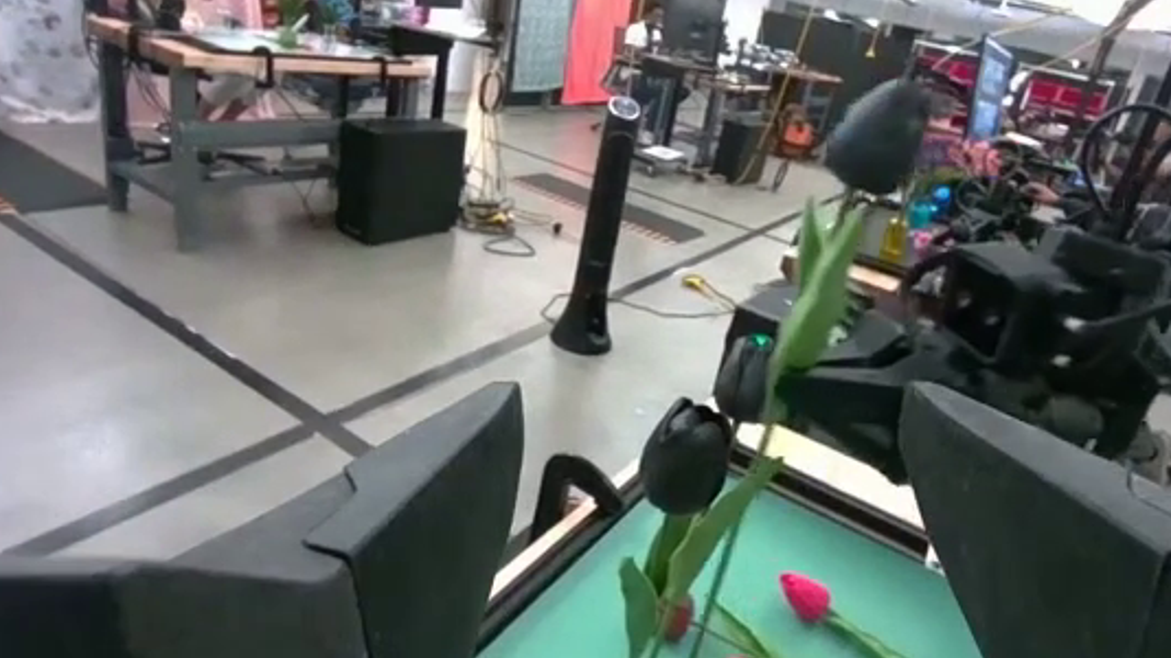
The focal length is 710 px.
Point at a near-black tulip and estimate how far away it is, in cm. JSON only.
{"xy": [691, 435], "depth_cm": 27.4}
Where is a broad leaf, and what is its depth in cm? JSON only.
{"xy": [639, 595], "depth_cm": 32.4}
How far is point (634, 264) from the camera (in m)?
4.05
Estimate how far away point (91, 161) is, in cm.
389.6
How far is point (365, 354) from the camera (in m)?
2.63
